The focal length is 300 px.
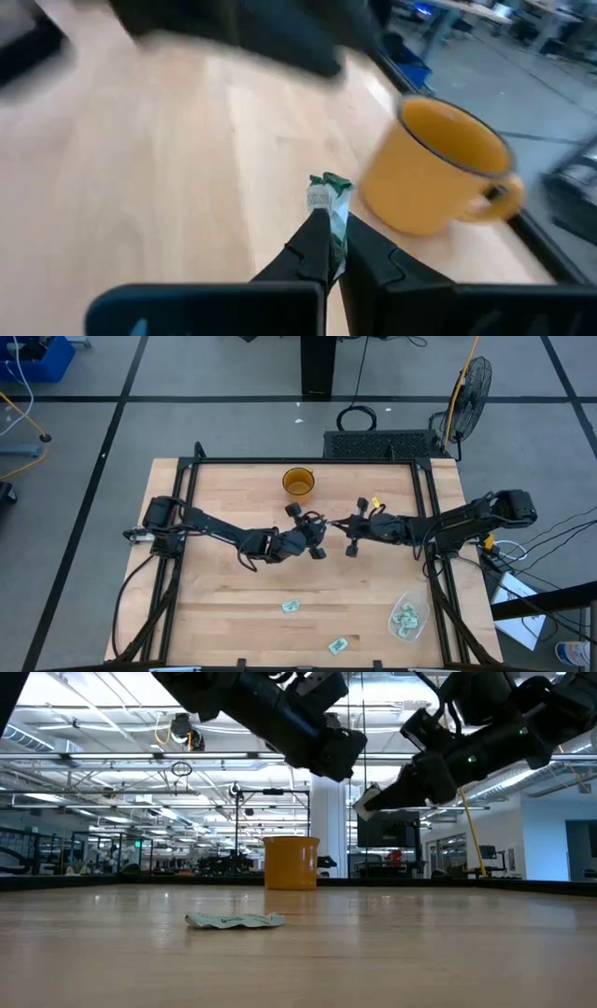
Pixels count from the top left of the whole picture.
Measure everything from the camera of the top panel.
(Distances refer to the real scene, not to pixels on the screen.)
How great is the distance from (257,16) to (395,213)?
0.753 ft

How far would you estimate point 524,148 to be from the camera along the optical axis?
2548mm

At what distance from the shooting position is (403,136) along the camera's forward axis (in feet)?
0.81

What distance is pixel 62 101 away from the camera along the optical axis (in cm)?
28.1

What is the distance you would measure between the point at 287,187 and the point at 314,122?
12.6 centimetres

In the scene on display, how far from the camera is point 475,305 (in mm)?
35

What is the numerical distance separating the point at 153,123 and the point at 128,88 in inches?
2.55

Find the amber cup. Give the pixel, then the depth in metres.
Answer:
(436, 170), 0.235 metres

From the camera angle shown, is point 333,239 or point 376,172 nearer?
point 333,239

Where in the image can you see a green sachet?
(327, 198)

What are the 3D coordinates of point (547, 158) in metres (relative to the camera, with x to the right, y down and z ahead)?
(2.103, -0.092, 2.533)

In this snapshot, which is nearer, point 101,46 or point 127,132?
point 127,132

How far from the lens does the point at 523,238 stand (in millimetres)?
331

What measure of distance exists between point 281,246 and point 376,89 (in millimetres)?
361

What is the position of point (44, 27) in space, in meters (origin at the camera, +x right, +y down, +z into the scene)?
(-0.090, -0.050, 0.105)

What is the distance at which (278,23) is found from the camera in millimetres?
90

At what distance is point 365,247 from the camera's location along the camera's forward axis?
2.95 inches

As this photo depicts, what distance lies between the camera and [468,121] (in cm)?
29.5

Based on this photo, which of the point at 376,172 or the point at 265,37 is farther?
the point at 376,172
